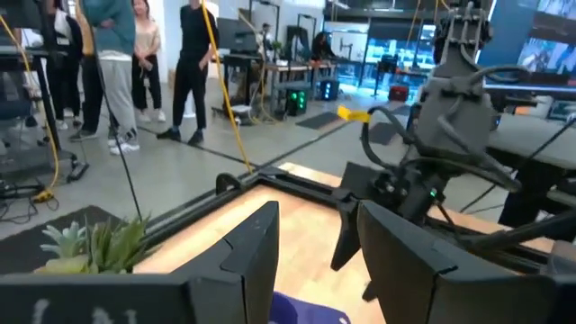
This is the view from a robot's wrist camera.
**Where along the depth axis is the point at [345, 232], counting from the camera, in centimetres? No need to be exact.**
Approximately 37 cm.

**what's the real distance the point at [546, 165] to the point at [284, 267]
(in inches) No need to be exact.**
Approximately 28 in.

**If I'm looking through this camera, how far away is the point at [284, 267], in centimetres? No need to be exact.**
Approximately 49 cm.

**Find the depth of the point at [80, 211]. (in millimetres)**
Approximately 2019 mm.

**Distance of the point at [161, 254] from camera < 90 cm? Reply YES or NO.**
YES.

